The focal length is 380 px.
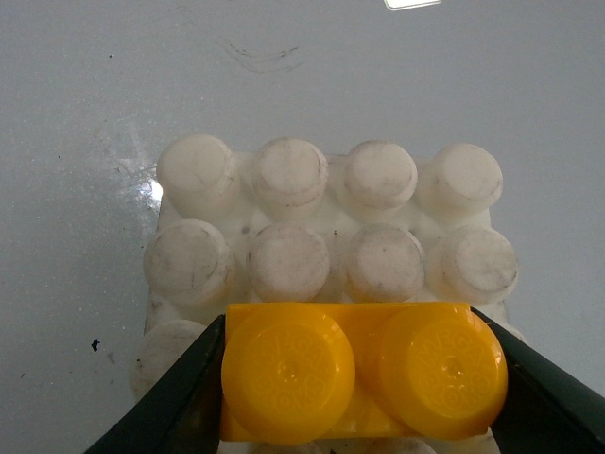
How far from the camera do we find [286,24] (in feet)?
0.61

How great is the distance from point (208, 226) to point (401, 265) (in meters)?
0.06

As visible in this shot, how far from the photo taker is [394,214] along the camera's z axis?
125 millimetres

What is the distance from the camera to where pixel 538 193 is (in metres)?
0.16

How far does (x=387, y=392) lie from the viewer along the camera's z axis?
7.8 cm

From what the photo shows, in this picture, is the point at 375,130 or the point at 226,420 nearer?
the point at 226,420

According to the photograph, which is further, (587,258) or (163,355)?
(587,258)

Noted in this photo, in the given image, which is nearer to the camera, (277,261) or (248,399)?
(248,399)

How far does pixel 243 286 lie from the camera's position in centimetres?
11.6

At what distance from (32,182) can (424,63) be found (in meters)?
0.18

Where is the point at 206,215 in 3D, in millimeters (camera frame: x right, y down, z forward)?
(-31, -6, 122)

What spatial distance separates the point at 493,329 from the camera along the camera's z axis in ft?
0.27

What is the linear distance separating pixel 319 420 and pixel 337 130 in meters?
0.13

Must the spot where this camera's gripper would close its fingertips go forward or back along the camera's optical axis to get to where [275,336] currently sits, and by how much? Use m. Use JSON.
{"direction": "back", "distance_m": 0.027}

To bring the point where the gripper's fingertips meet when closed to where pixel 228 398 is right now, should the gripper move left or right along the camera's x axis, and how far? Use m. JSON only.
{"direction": "left", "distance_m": 0.023}

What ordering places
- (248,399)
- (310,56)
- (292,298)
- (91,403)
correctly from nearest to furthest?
(248,399), (292,298), (91,403), (310,56)

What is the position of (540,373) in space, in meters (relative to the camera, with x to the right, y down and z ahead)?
(0.046, 0.027, 0.073)

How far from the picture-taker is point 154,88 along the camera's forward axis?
0.557 feet

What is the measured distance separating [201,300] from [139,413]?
0.139ft

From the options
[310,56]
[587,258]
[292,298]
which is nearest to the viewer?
[292,298]

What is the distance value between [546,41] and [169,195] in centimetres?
20.2

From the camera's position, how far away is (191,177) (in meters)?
0.12

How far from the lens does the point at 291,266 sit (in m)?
0.11

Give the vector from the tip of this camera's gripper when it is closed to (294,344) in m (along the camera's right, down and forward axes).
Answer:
(-0.010, 0.001, -0.027)

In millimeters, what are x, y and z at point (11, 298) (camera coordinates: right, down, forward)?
(-106, 24, 137)

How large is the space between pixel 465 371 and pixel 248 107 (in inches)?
5.46

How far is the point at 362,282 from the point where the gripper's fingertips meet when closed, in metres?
0.01
